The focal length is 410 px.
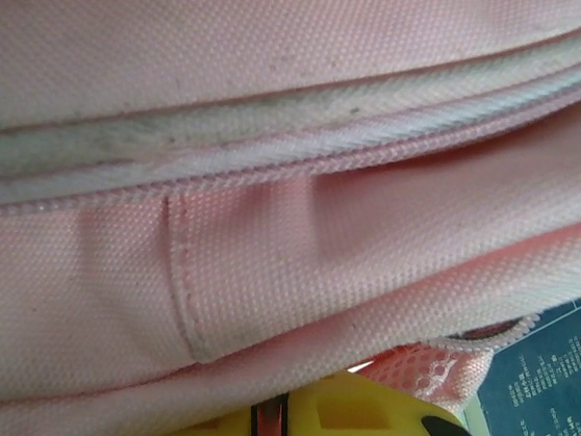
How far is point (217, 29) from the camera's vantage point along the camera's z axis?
0.053 metres

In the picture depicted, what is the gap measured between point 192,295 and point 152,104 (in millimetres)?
26

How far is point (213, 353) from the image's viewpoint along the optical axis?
2.37 inches

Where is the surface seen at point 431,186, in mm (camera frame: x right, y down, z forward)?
(22, -5, 65)

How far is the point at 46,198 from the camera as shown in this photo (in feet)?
0.172

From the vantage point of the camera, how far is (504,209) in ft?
0.201

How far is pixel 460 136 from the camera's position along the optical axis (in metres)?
0.064

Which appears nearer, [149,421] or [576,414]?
[149,421]

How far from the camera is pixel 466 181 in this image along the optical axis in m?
0.064

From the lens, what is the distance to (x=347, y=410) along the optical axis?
0.072 m

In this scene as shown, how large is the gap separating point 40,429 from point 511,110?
3.33 inches

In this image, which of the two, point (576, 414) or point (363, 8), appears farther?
point (576, 414)

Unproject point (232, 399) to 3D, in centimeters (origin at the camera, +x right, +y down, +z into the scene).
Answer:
(-0.9, 2.7, 6.0)

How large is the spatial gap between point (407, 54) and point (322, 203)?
0.024m

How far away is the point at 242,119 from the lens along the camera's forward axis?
0.178 feet

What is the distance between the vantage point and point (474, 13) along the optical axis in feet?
0.194

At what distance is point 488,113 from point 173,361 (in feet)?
0.199

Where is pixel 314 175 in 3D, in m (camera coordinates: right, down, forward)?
(0.004, -0.007, 0.065)

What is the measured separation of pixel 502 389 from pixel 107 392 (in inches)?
6.76
